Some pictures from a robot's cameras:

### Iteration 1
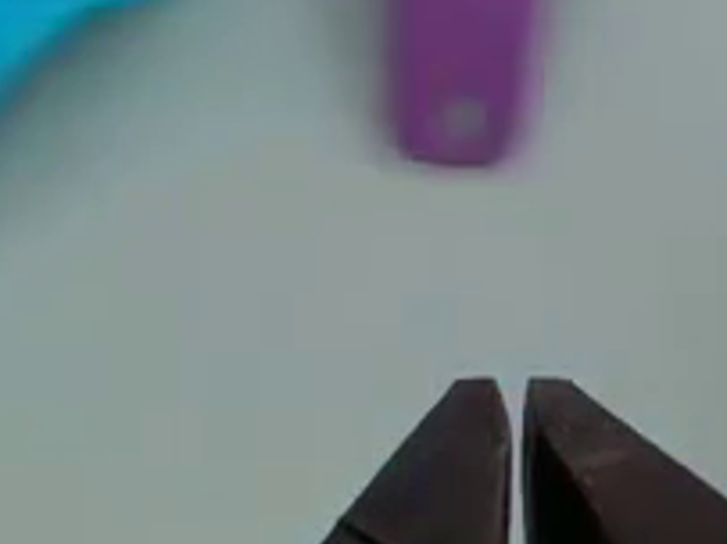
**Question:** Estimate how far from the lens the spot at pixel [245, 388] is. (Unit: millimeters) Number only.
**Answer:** 264


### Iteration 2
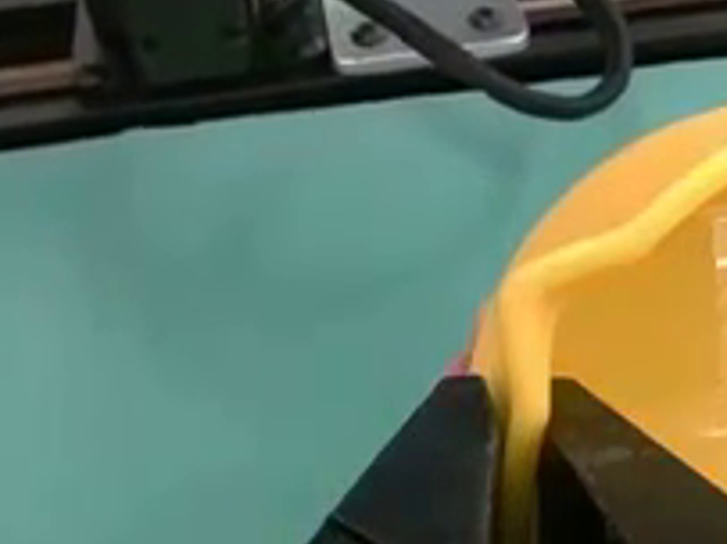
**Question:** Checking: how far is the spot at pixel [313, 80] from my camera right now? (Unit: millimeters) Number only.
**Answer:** 291

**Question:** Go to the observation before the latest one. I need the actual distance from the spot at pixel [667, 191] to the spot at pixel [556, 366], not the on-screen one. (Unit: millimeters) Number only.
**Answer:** 43

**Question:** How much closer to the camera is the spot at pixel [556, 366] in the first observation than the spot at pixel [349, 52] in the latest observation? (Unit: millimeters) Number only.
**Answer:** 45


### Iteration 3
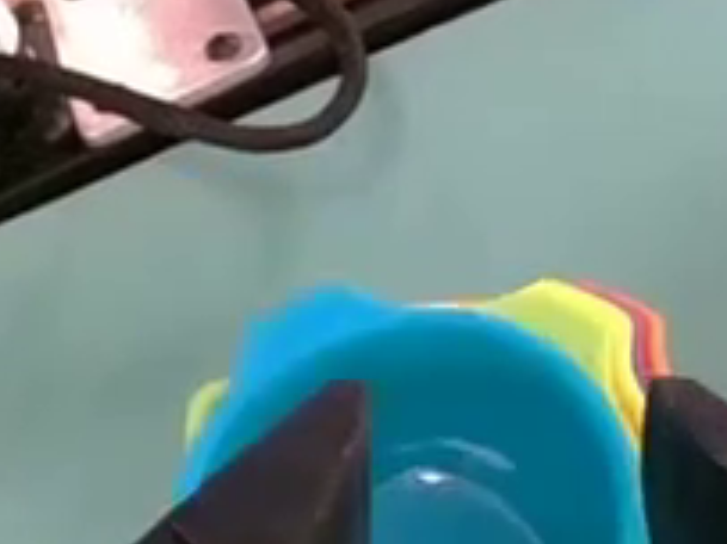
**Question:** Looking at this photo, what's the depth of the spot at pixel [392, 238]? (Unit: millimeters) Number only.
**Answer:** 255

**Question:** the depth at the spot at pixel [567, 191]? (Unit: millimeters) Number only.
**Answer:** 248

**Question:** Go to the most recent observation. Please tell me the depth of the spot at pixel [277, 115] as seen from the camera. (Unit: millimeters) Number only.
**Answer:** 281

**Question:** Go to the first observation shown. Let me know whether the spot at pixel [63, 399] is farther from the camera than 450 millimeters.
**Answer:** No.


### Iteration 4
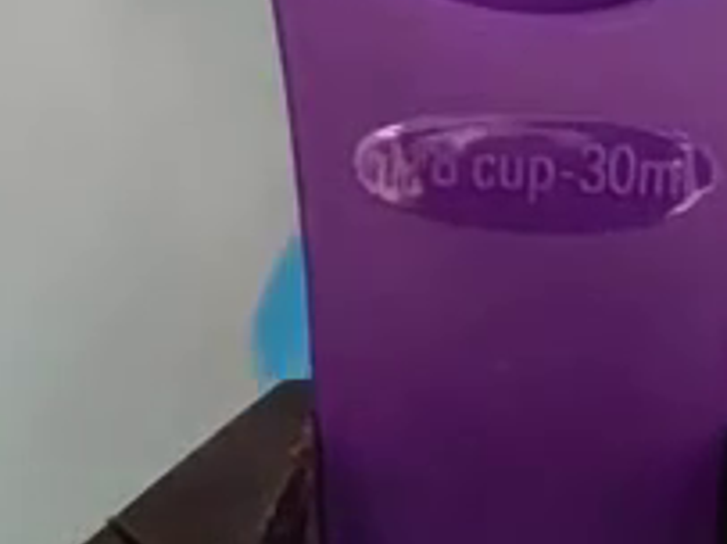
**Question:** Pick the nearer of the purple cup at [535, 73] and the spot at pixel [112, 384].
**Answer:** purple cup at [535, 73]

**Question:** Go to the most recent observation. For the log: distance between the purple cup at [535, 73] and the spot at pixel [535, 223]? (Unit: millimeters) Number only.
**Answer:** 11

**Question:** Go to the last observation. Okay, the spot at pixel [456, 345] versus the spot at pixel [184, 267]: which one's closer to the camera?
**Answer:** spot at pixel [456, 345]

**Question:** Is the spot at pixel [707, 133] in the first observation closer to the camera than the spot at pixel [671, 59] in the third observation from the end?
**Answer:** Yes.

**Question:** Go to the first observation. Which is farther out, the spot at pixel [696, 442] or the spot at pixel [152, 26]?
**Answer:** spot at pixel [152, 26]

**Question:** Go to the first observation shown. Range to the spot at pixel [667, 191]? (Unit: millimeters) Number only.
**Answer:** 239

